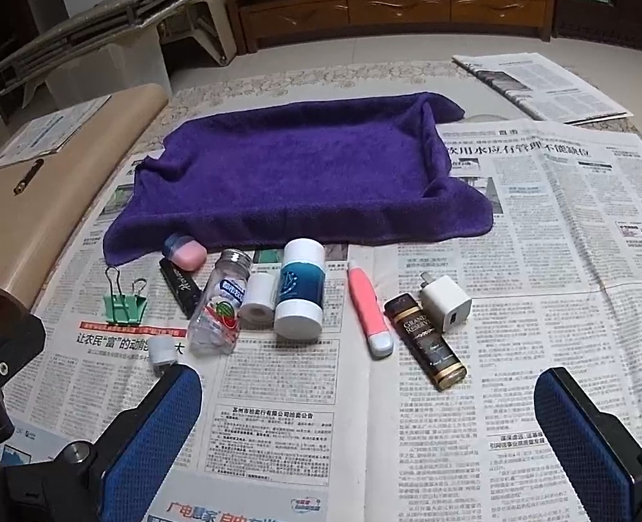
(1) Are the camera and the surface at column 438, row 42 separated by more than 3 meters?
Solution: no
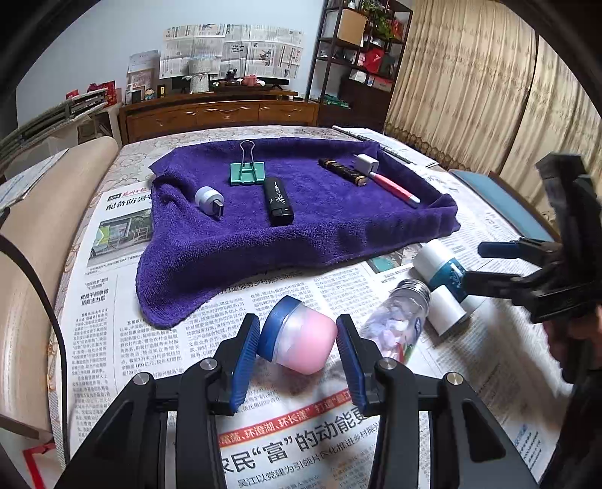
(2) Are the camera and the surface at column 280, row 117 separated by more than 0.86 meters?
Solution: yes
